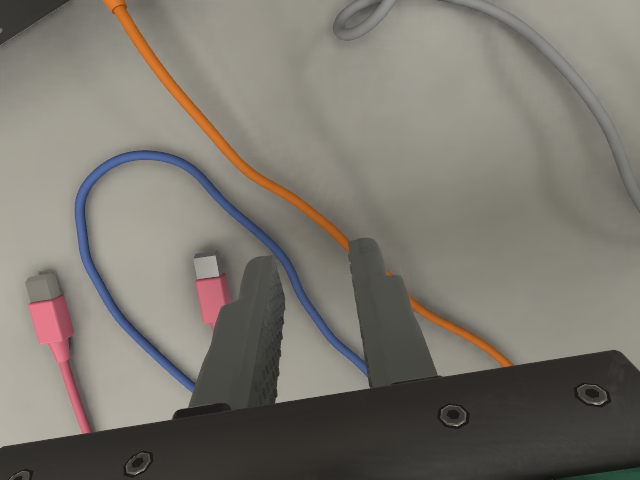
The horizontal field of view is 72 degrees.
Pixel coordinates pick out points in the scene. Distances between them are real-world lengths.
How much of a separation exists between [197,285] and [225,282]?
15 millimetres

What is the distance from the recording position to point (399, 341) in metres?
0.104

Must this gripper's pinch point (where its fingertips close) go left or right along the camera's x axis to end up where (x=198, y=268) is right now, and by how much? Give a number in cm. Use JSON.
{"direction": "left", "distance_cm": 6.1}

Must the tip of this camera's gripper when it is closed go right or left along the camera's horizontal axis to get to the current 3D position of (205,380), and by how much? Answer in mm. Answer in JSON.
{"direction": "left", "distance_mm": 25}

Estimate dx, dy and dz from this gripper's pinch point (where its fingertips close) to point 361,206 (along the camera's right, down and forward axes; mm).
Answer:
(23, -29, 66)

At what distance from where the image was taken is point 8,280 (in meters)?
0.245

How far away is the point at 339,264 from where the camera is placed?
0.775ft

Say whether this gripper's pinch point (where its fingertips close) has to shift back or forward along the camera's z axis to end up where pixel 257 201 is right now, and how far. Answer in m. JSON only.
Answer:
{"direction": "forward", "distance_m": 0.068}

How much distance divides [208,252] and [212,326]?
0.039m

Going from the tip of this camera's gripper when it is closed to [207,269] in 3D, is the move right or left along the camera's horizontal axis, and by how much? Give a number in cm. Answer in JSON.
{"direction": "left", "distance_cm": 5.7}

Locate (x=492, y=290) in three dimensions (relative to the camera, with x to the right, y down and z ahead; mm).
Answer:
(92, 27, 236)

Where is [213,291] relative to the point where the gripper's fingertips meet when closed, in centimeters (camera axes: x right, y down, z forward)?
(-5.3, 1.5, 6.4)

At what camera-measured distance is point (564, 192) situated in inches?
8.86

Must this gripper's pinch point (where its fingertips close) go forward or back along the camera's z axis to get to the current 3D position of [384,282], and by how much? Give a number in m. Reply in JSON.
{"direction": "back", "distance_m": 0.037}

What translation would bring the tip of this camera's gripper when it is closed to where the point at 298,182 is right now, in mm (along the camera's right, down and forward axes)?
(-9, -41, 65)

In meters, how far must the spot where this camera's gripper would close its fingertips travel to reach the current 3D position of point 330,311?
0.082

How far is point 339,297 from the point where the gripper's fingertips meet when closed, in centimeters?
7.9

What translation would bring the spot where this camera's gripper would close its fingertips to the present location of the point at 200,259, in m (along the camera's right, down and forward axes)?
(-0.060, -0.001, 0.064)

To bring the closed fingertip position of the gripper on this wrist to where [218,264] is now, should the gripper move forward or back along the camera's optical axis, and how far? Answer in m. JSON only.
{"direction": "forward", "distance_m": 0.067}

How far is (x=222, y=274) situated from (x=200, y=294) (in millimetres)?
15
